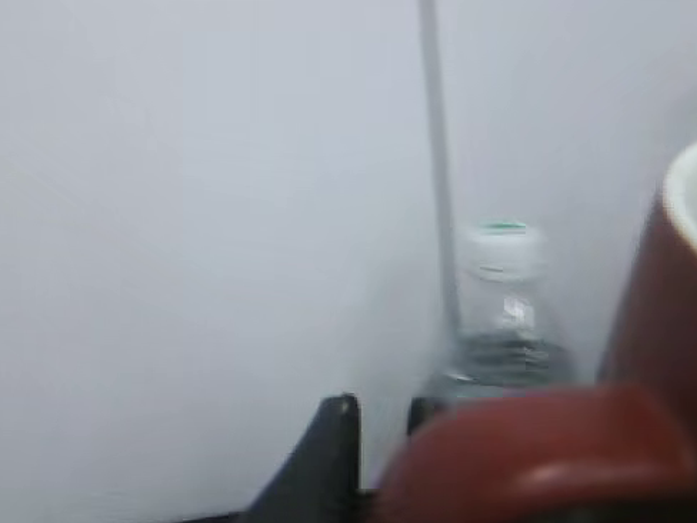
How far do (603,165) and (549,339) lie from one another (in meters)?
0.118

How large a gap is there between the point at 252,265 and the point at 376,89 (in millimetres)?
111

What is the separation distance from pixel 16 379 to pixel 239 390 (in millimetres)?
115

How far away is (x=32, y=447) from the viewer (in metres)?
0.389

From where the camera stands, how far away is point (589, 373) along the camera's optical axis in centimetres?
40.9

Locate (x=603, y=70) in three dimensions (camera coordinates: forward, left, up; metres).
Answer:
(0.361, -0.132, 0.098)

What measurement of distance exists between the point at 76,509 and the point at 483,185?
28.9 centimetres

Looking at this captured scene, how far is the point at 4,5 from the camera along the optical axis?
0.324 meters

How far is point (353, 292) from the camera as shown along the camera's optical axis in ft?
1.253

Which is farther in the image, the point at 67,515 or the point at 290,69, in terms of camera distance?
the point at 67,515

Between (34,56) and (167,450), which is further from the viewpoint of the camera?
(167,450)

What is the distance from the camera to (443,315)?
1.282 ft

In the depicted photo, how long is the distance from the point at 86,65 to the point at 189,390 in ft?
0.576

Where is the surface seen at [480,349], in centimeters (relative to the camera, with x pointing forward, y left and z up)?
(30.7, -5.8, -3.9)

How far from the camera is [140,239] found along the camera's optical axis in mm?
362

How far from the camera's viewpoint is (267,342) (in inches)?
15.17

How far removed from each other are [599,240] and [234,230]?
0.199m

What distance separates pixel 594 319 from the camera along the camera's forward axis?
40.1 centimetres

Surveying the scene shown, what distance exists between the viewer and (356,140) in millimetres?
359

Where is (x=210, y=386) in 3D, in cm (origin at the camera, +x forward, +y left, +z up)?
(39.0, 7.6, -6.9)
